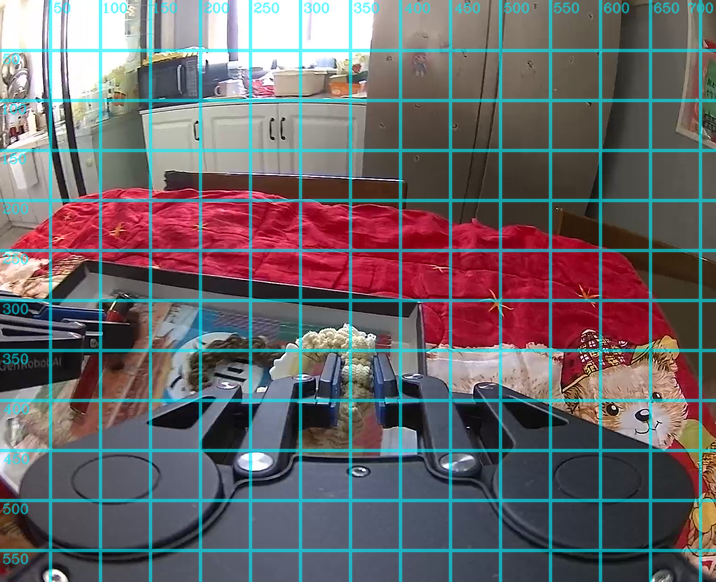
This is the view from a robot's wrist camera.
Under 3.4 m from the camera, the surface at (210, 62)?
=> yep
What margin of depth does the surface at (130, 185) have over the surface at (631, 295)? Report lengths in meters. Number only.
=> 1.46
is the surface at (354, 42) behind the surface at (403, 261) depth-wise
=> yep
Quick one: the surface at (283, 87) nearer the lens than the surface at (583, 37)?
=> nope
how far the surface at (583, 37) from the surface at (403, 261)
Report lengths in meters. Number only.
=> 1.19
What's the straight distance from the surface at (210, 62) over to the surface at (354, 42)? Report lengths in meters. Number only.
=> 0.81
